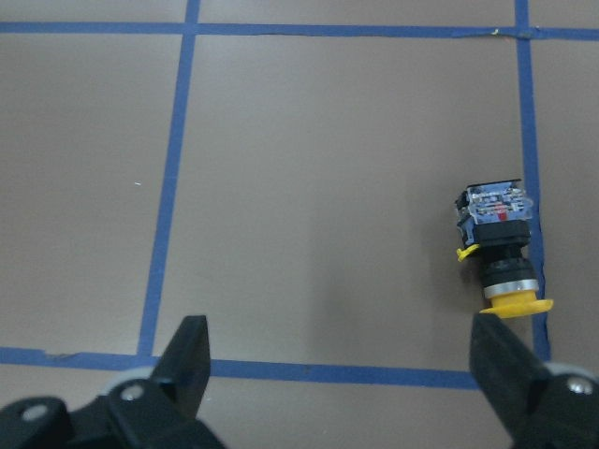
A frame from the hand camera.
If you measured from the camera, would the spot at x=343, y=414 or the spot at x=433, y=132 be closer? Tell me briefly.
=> The nearer one is the spot at x=343, y=414.
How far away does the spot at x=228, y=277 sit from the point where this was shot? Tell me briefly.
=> 11.0 in, roughly.
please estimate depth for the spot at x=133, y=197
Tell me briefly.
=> Estimated at 11.6 in.
